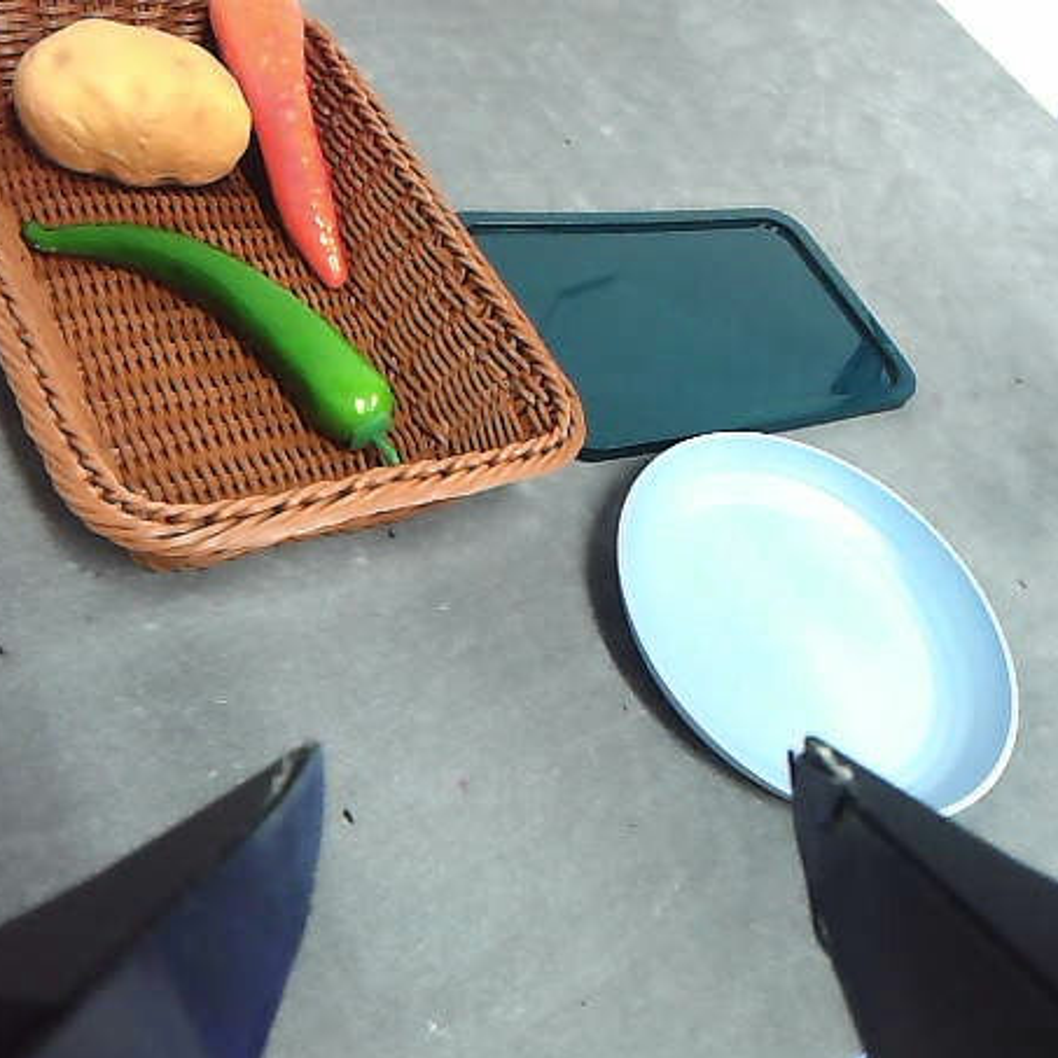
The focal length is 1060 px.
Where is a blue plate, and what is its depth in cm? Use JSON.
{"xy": [818, 613], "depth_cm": 49.6}
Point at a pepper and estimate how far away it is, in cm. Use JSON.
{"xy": [244, 311], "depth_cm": 41.8}
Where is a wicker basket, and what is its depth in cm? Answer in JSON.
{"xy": [80, 447], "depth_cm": 32.0}
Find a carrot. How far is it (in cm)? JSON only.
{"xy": [281, 120], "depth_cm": 46.4}
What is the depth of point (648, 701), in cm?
42.9
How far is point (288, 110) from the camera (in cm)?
46.5
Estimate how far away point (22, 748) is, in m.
0.327
